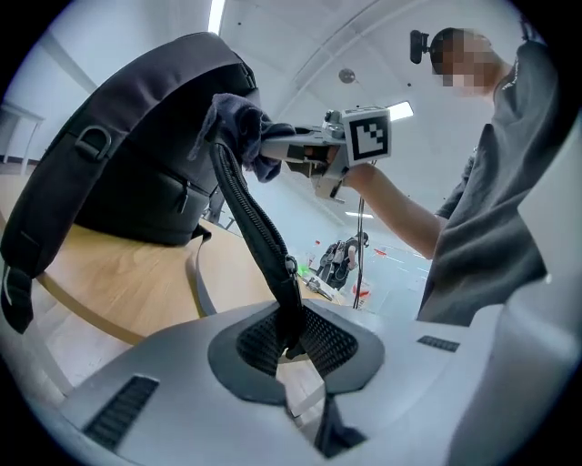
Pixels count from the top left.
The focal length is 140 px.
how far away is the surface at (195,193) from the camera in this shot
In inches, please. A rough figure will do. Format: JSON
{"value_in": 10}

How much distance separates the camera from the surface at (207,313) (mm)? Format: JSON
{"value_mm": 168}

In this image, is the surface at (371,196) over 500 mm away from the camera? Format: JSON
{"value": false}

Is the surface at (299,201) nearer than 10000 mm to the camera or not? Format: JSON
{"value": true}

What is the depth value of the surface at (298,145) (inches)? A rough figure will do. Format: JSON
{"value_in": 6}

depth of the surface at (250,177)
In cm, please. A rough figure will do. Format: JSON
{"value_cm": 446}

